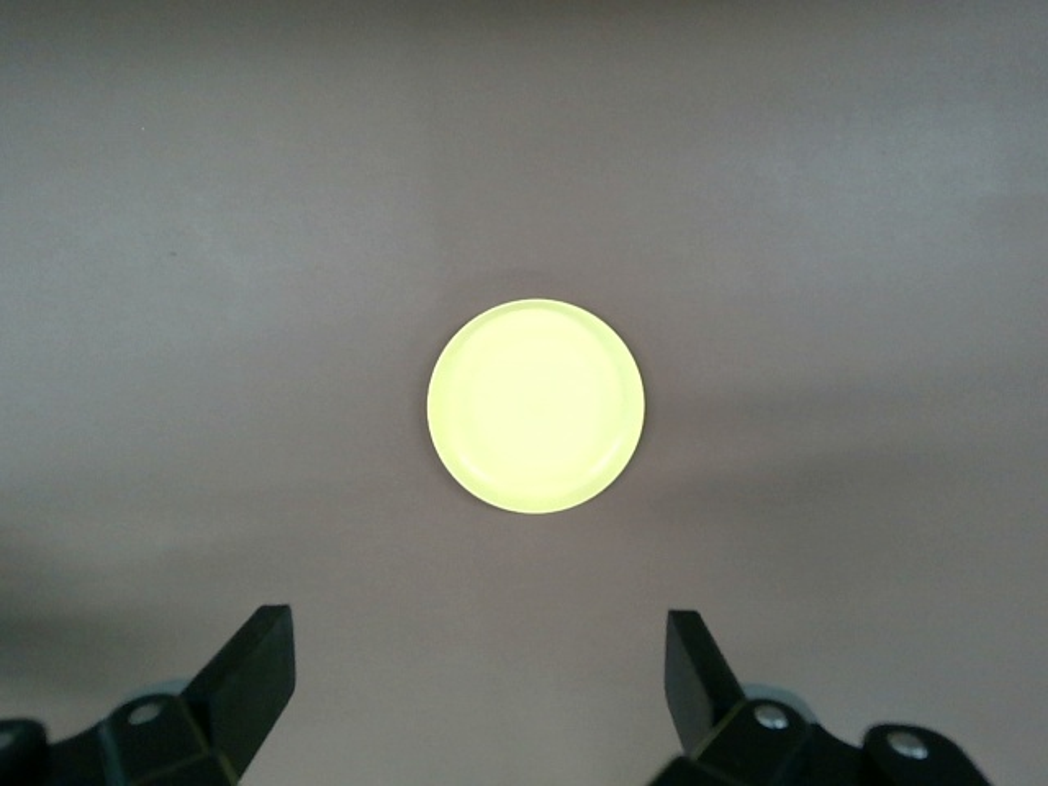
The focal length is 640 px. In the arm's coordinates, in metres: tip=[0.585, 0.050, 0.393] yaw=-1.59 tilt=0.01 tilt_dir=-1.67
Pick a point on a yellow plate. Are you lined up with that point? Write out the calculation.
Yellow plate: at (536, 403)
Going straight down, the gripper lands at: (505, 412)
Error right in the image ≈ 0.027 m
Error up in the image ≈ 0.008 m
Image right, in the arm's axes = (cos(yaw), sin(yaw)) = (cos(-1.59), sin(-1.59)) = (-0.019, -1.000)
Image up, in the arm's axes = (-sin(yaw), cos(yaw)) = (1.000, -0.019)
Move = error right × image right + error up × image up = 0.027 × (-0.019, -1.000) + 0.008 × (1.000, -0.019) = (0.007, -0.027) m
Goal = tip + move = (0.585, 0.050) + (0.007, -0.027) = (0.592, 0.023) m
Distance to move = √(0.007² + (-0.027)²) = 0.028 m
Lined up (within 0.02 m)? 0.028 ≥ 0.02, so no
